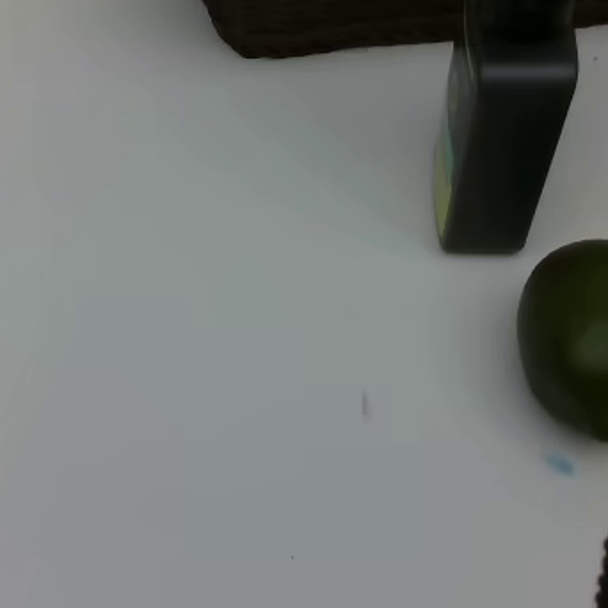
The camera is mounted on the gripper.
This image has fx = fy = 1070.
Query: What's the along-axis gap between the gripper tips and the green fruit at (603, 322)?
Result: 23.6 centimeters
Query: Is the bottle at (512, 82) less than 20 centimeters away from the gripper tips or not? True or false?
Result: False
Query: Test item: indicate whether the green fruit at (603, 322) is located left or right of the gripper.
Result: Right
